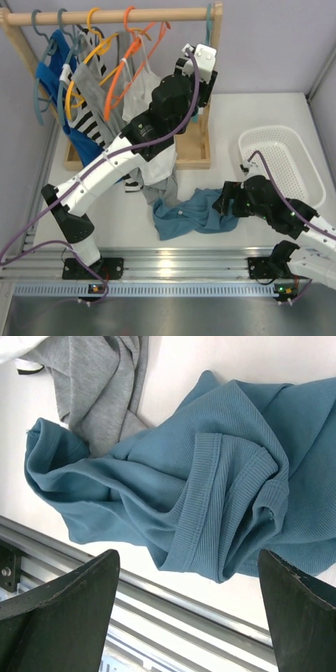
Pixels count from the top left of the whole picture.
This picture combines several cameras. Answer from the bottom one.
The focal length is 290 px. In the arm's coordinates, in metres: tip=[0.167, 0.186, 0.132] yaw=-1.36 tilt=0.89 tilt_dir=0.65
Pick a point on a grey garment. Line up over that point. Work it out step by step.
Grey garment: pixel (101, 380)
Going straight down, the gripper lands at: (232, 535)
Gap right in the picture ≈ -0.139 m
Gap up in the picture ≈ 0.135 m
Picture right, in the arm's axes = (cos(yaw), sin(yaw)) = (cos(-1.36), sin(-1.36)) = (0.209, -0.978)
Picture up, in the arm's axes = (-sin(yaw), cos(yaw)) = (0.978, 0.209)
Move = gap right × picture right + gap up × picture up = -0.139 × (0.209, -0.978) + 0.135 × (0.978, 0.209) = (0.103, 0.164) m
Goal = tip + move = (0.167, 0.186) + (0.103, 0.164) = (0.270, 0.350) m
Distance to move = √(0.103² + 0.164²) = 0.194 m
Lined up already (within 0.02 m)? 0.194 ≥ 0.02, so no
